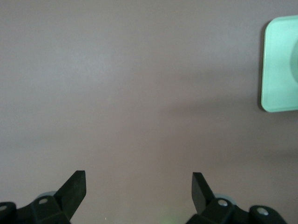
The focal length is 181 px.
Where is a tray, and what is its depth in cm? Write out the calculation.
Location: (279, 70)
Edge pixels: (278, 17), (278, 112)
Span in the image = 112 - 17 = 95 px
Physical span ~ 27.0 cm
Depth = focal length * physical span / span in the image = 181 * 27.0 / 95 = 51.4 cm
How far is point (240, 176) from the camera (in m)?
0.608
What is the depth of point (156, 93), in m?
0.538
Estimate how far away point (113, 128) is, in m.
0.560
